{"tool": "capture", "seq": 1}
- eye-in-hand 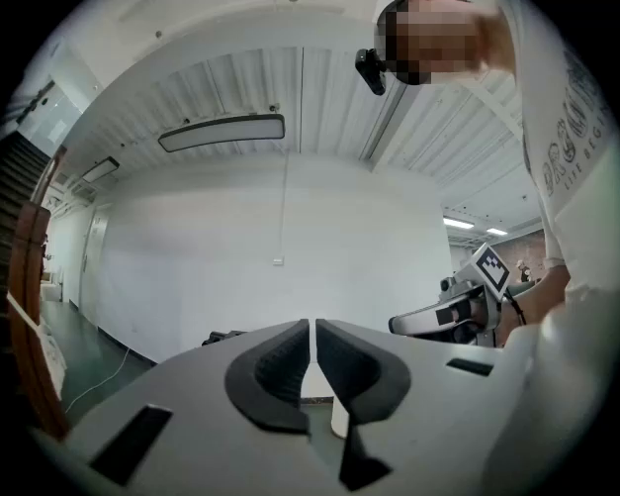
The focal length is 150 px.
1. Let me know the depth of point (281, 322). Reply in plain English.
About 1.16 m from the camera.
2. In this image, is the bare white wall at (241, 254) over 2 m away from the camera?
No
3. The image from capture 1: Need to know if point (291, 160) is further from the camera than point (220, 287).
Yes
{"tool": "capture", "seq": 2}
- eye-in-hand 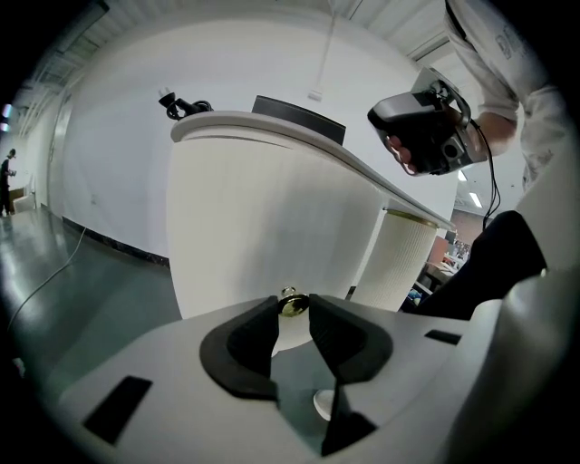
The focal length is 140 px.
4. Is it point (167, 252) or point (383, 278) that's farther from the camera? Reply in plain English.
Point (167, 252), I'd say.
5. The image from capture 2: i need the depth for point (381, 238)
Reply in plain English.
About 0.63 m.
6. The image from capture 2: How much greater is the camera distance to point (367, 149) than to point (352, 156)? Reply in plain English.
Point (367, 149) sits 0.58 m further back.
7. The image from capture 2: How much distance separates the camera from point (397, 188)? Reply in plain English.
The depth is 0.29 m.
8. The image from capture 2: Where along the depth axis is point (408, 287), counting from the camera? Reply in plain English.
Looks like 0.53 m.
